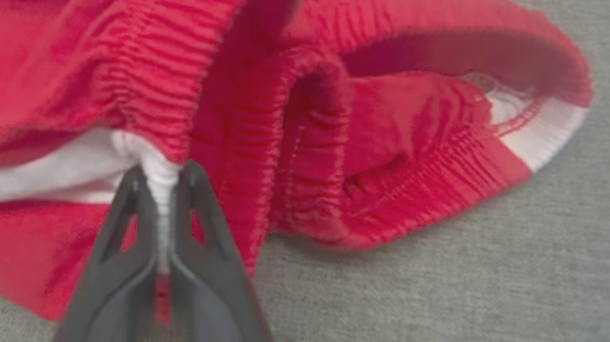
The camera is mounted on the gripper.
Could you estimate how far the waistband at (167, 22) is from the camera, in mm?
I'd say 91 mm.
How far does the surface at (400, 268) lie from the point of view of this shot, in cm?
Depth: 14.6 cm.
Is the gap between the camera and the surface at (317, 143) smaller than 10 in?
Yep.
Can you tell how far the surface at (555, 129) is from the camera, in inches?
The camera is 6.2 in from the surface at (555, 129).
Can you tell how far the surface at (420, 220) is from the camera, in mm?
Its depth is about 148 mm.
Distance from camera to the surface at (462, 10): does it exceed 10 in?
Nope.
